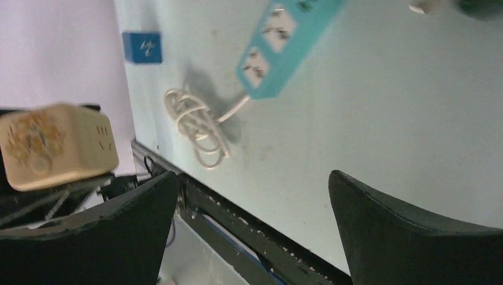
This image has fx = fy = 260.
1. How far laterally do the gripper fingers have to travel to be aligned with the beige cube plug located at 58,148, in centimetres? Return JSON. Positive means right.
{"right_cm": -14.2}
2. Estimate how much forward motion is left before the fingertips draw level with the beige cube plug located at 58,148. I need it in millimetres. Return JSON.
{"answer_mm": 33}
